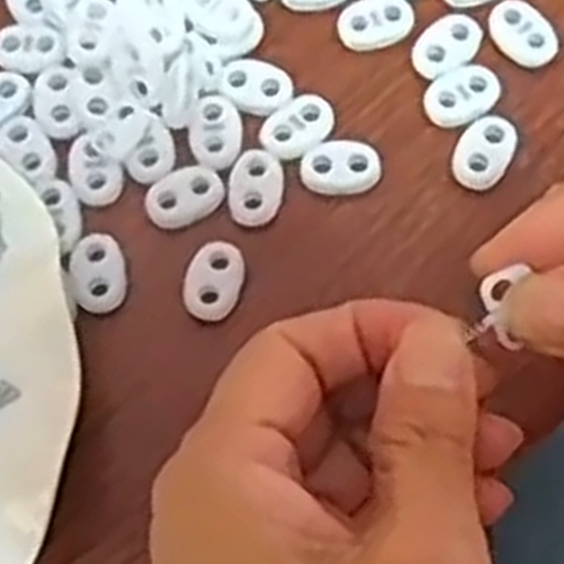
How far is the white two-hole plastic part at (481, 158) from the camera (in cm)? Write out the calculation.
Endpoints: (501, 116), (465, 189)
True span ≈ 2.3 cm
Apparent span = √((501 - 465)² + (189 - 116)²) = 81 px
Focal length ≈ 1220 px
Distance from the camera = focal length · true span / apparent span = 1220 · 2.3 / 81 = 34.6 cm
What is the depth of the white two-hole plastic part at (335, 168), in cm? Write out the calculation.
Endpoints: (298, 168), (382, 168)
True span ≈ 2.4 cm
Apparent span = 382 - 298 = 84 px
Distance from the camera = focal length · true span / apparent span = 1220 · 2.4 / 84 = 34.9 cm
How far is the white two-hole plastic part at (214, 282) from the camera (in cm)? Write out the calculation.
Endpoints: (214, 241), (214, 323)
True span ≈ 2.3 cm
Apparent span = 323 - 241 = 82 px
Distance from the camera = focal length · true span / apparent span = 1220 · 2.3 / 82 = 34.2 cm
